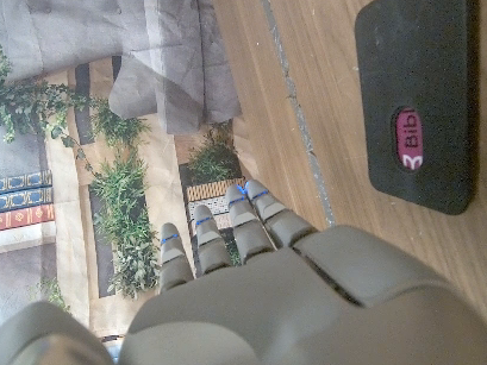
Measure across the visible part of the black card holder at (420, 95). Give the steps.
True span ~ 5.8 cm
Opposite edges: (362, 98), (476, 98)
Span in the image = 476 - 362 = 114 px
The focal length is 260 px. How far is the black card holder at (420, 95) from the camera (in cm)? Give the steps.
Distance from the camera = focal length * true span / span in the image = 260 * 5.8 / 114 = 13.2 cm
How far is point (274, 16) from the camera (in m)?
0.274
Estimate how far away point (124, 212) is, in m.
0.516
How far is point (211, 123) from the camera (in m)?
0.536
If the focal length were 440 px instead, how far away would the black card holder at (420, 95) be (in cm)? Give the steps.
Distance from the camera = focal length * true span / span in the image = 440 * 5.8 / 114 = 22.4 cm
